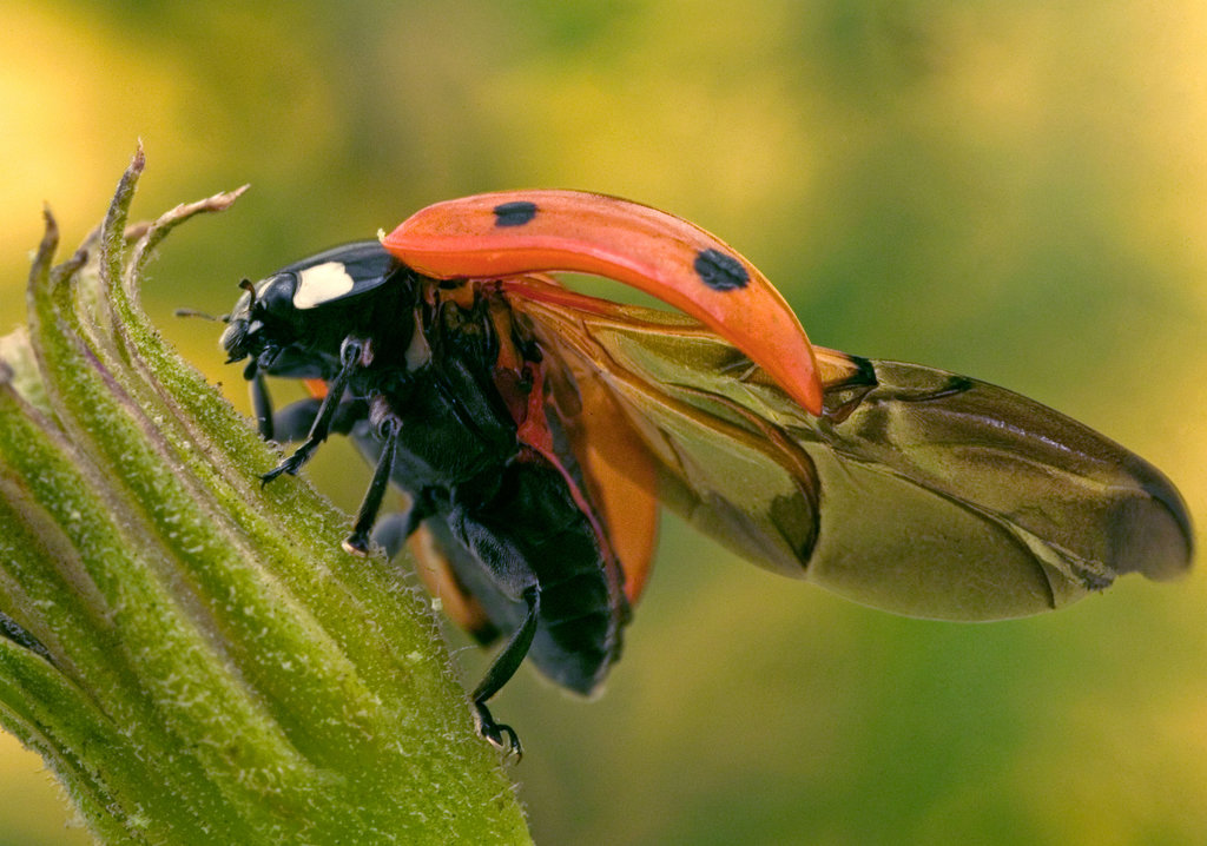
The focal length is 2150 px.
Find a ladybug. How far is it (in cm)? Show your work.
Location: (664, 422)
Endpoints: (222, 336), (1186, 546)
Size in pixels = √((1186 − 222)² + (546 − 336)²) = 987 px
Actual size ≈ 1.3 cm
Depth = focal length × actual size ÷ size in pixels = 2150 × 1.3 ÷ 987 = 2.8 cm
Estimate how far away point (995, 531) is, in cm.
2.7
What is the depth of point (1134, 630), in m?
0.033
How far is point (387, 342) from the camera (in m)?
0.029
